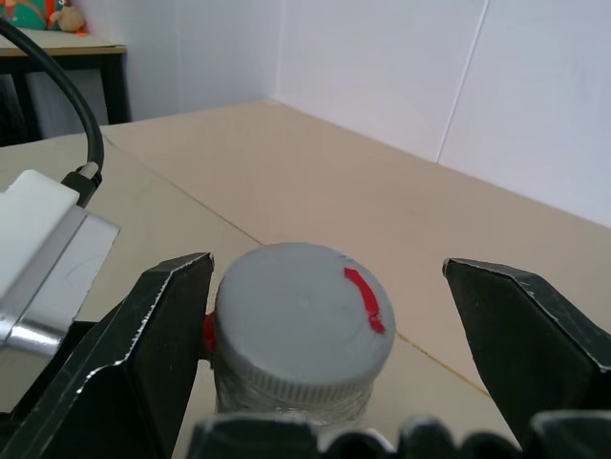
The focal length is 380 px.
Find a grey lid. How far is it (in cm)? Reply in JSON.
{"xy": [303, 321], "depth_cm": 8.0}
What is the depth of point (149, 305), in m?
0.066
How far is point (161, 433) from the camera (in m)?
0.065
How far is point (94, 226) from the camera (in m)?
0.102
